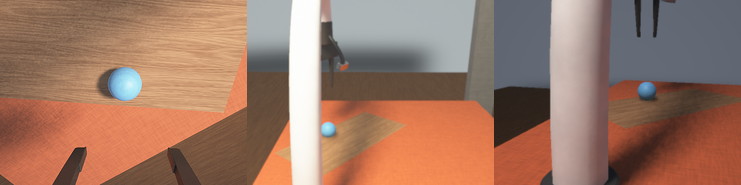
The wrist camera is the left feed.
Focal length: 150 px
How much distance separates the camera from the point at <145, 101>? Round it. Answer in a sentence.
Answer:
From the lens, the point at <145, 101> is about 30 centimeters away.
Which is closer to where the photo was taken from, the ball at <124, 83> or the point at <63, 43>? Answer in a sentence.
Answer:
The nearer to the camera, of the ball at <124, 83> and the point at <63, 43>, is the ball at <124, 83>.
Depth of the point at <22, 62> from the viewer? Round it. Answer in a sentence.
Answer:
From the viewpoint of this photo, the point at <22, 62> is 28 centimeters away.
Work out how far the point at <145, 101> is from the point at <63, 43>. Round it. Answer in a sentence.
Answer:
A string stretched from the point at <145, 101> to the point at <63, 43> would measure 18 centimeters.
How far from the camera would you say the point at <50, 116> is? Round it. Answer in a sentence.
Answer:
Measured from the camera, the point at <50, 116> is 32 centimeters away.
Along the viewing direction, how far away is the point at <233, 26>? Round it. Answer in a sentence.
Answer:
The point at <233, 26> appears at a camera distance of 25 centimeters.
